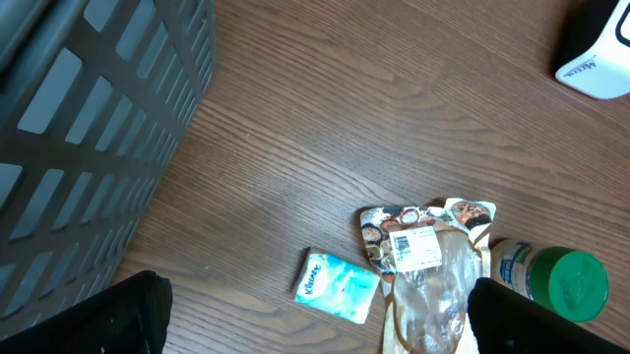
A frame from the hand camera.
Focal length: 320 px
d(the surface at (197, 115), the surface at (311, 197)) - 14.5 cm
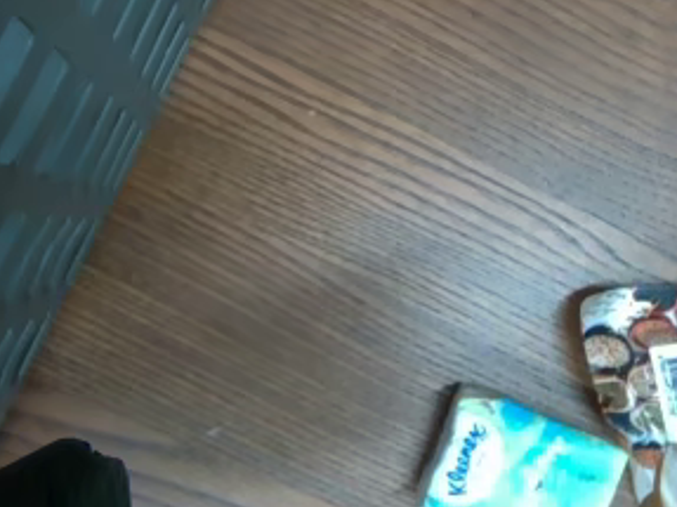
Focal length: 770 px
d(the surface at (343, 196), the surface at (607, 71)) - 13.5 cm
